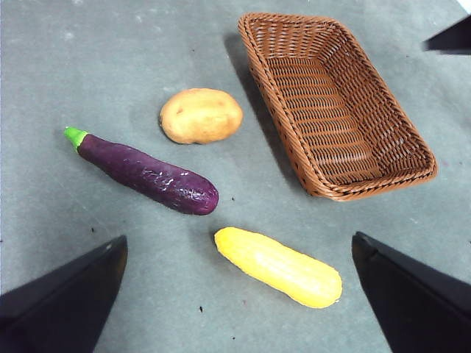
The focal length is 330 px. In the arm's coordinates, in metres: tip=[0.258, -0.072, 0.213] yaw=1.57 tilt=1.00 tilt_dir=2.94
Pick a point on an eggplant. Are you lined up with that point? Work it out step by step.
Eggplant: pixel (143, 172)
Where the gripper would land, going straight down: (172, 336)
Error right in the picture ≈ -0.049 m
Error up in the picture ≈ 0.136 m
Picture right, in the arm's axes = (cos(yaw), sin(yaw)) = (cos(1.57), sin(1.57)) = (0.001, 1.000)
Picture up, in the arm's axes = (-sin(yaw), cos(yaw)) = (-1.000, 0.001)
Move = error right × picture right + error up × picture up = -0.049 × (0.001, 1.000) + 0.136 × (-1.000, 0.001) = (-0.136, -0.049) m
Target = tip + move = (0.258, -0.072) + (-0.136, -0.049) = (0.122, -0.121) m
Distance to move = √((-0.136)² + (-0.049)²) = 0.145 m
Lined up (within 0.02 m)? 0.145 ≥ 0.02, so no
